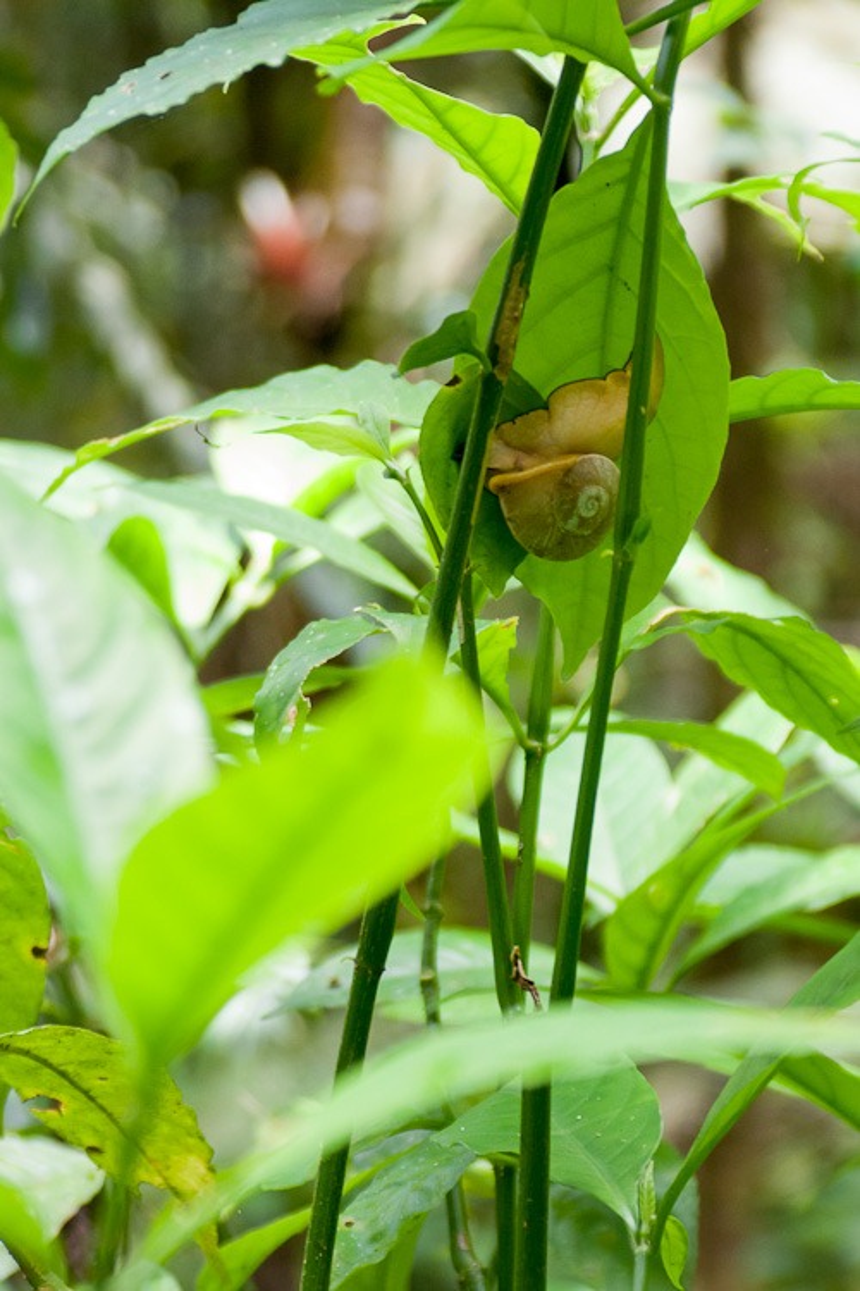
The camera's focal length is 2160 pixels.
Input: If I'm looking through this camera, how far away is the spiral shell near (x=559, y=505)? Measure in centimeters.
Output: Roughly 46.9 centimeters.
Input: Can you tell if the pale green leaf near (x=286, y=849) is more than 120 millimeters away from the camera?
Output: Yes.
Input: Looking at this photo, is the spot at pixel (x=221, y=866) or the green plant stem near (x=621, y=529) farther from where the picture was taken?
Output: The green plant stem near (x=621, y=529).
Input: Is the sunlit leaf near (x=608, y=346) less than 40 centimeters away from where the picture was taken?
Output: No.
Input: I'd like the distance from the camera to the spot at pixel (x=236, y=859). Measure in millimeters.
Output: Roughly 297 millimeters.
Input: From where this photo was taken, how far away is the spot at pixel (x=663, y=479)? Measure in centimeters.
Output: Roughly 49.5 centimeters.
